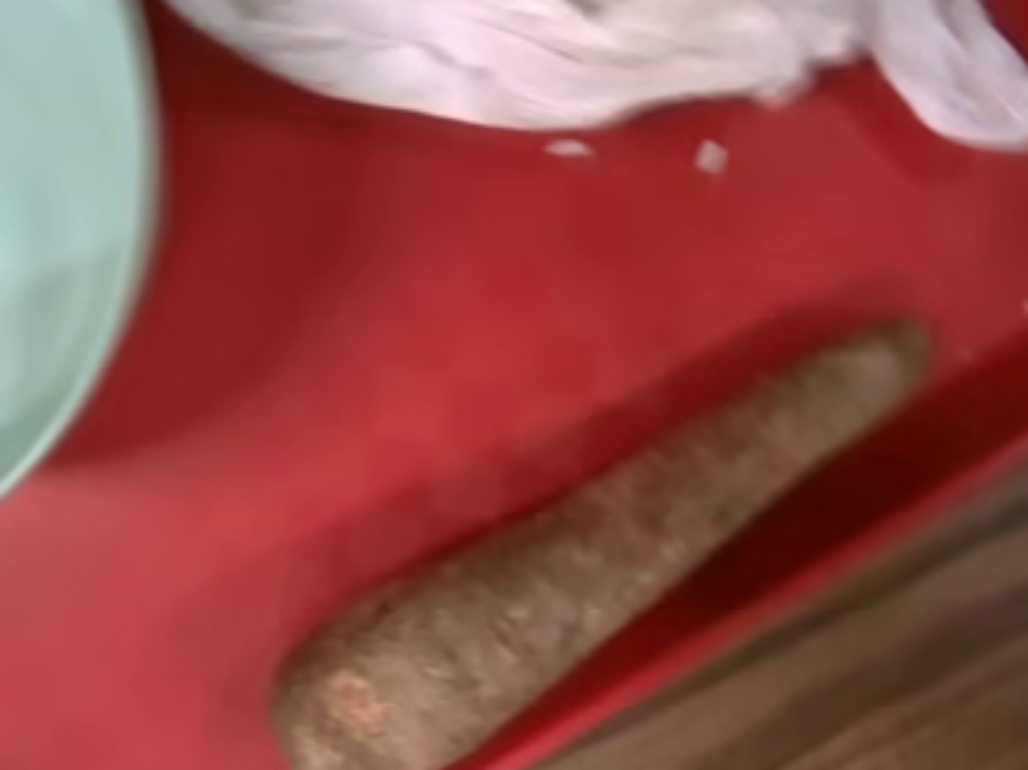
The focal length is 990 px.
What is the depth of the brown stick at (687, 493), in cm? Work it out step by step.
True size ≈ 12.1 cm
Edges: (291, 758), (922, 337)
Size in pixels = √((922 − 291)² + (758 − 337)²) = 759 px
Depth = focal length × true size / size in pixels = 990 × 12.1 / 759 = 15.8 cm
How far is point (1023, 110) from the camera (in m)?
0.159
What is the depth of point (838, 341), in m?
0.163
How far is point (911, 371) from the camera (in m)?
0.159
